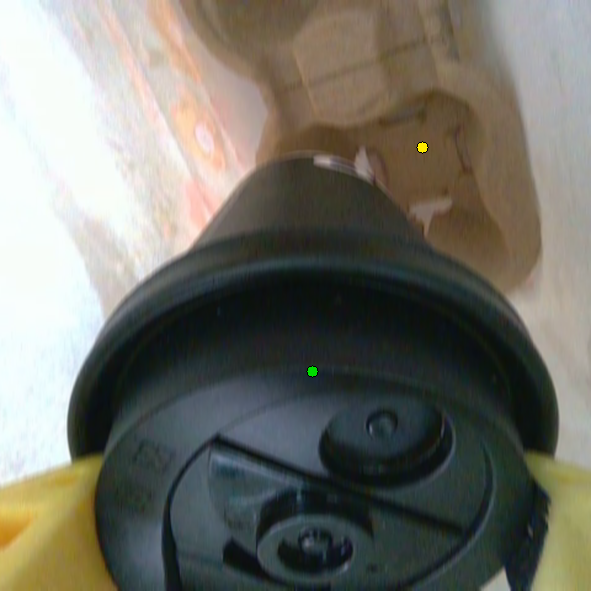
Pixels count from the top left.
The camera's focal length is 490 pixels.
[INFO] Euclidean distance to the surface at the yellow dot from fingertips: 14.5 centimeters
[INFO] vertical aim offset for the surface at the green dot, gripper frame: up: 3.7 centimeters
